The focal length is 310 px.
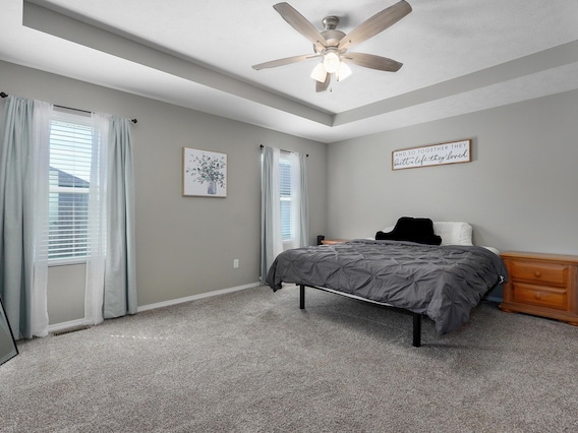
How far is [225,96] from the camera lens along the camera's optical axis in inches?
139

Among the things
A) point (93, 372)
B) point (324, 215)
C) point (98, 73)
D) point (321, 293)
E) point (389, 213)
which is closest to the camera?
point (93, 372)

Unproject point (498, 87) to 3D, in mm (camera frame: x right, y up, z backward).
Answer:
(2204, 1355, -3176)

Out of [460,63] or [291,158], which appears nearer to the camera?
[460,63]

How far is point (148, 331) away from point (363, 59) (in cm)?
304

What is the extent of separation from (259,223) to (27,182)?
8.70 feet

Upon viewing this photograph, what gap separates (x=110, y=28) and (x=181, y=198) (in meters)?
1.83

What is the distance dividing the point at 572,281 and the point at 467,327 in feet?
3.81

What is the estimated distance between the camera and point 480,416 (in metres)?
1.62

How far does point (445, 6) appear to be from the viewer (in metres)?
2.23

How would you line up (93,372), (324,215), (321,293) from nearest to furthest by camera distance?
1. (93,372)
2. (321,293)
3. (324,215)

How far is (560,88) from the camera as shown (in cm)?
319

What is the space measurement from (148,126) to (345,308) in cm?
304

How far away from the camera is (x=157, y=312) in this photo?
3460mm

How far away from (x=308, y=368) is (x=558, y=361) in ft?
5.94

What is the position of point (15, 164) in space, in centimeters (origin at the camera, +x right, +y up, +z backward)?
(-234, 45, -276)

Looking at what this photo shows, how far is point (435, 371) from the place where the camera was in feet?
6.81

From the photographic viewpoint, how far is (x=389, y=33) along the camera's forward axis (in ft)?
8.44

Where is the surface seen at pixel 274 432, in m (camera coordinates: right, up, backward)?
(-0.07, -1.08, -1.55)

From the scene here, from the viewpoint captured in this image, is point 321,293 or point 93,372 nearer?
point 93,372

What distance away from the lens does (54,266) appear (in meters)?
3.00

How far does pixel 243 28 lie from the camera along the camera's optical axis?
102 inches

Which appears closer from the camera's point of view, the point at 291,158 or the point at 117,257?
the point at 117,257
